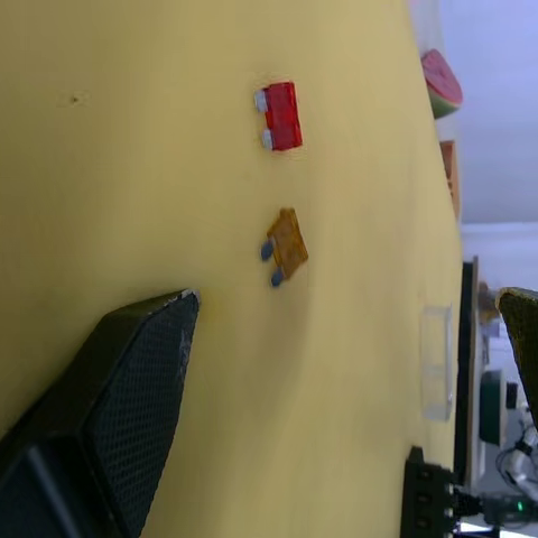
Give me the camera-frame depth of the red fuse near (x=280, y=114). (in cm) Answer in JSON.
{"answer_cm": 12}
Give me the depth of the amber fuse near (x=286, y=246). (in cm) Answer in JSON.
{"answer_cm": 13}
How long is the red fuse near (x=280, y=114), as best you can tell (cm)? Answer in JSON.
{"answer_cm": 2}
